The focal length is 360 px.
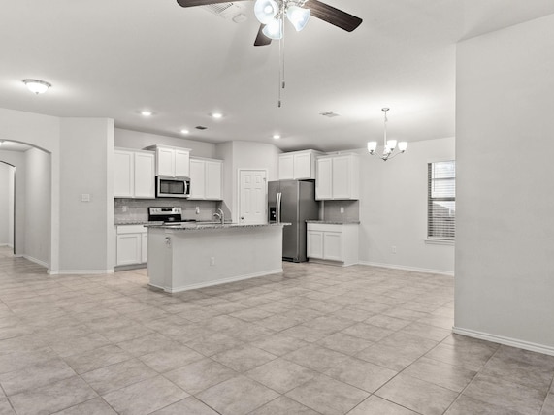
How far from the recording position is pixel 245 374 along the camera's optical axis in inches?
97.0

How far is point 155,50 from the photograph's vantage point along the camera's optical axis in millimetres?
3487

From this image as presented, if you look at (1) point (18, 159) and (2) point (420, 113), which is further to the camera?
(1) point (18, 159)

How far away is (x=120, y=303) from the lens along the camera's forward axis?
14.1ft

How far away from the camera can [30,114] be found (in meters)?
5.79

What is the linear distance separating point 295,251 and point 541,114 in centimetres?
555

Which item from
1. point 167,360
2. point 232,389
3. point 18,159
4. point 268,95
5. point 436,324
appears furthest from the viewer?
point 18,159

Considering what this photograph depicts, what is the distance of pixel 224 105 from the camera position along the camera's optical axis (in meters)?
5.24

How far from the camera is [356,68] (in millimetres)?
3832

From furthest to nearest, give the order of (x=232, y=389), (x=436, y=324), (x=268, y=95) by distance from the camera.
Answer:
(x=268, y=95) → (x=436, y=324) → (x=232, y=389)

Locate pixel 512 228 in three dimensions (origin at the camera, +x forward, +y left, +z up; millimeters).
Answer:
(2994, -1977, -175)

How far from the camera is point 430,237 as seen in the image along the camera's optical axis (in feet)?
22.6

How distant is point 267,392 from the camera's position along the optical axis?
2.23 meters

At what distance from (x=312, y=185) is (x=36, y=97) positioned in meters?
5.37

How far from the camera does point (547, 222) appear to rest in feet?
9.27

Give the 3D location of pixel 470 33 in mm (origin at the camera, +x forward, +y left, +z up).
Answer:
(3100, -1674, 1510)

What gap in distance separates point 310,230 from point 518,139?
5.20 metres

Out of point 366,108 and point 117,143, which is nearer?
point 366,108

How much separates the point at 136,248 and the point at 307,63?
15.2 ft

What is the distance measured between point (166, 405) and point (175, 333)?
124 centimetres

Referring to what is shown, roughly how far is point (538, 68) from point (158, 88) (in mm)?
3999

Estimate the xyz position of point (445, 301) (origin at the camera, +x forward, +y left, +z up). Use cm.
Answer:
(454, -214, -119)

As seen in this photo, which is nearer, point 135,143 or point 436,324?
point 436,324
